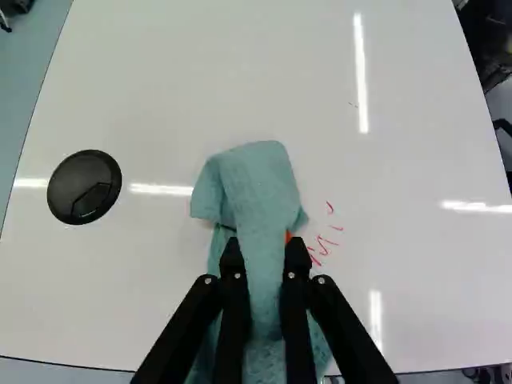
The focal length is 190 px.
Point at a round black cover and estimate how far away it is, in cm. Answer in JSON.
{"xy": [84, 187], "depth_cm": 19.5}
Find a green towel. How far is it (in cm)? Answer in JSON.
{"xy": [259, 199], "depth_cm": 16.6}
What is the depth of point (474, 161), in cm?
22.5
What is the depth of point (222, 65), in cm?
23.5
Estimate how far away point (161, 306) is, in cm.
17.2
